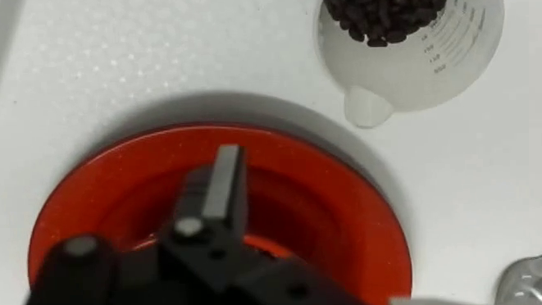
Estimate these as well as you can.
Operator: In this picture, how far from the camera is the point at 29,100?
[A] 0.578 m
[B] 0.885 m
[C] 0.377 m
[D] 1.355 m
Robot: C
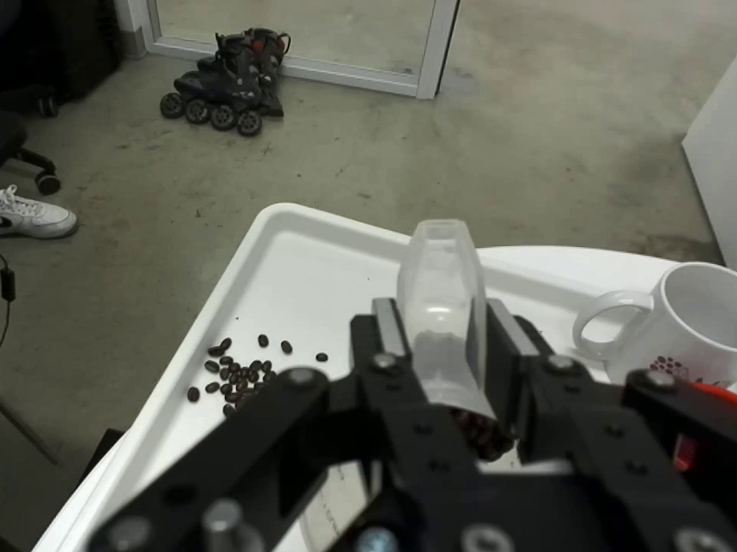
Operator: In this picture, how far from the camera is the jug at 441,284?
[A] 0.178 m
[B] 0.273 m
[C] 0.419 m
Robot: A
